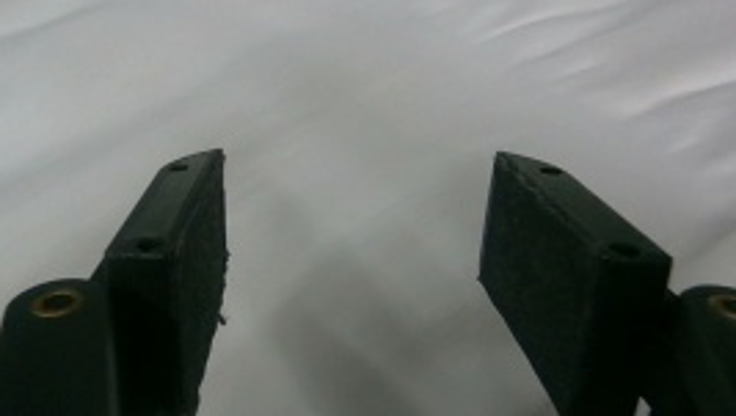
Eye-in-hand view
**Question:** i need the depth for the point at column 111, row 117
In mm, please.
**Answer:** 195

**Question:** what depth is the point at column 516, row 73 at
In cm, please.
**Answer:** 20.1

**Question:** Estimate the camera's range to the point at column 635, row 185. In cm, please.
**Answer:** 17.8

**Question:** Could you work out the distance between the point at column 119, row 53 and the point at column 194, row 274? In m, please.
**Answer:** 0.158

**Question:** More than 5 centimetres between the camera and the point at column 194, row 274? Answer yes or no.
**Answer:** Yes.

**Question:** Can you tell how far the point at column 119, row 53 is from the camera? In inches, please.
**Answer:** 8.2

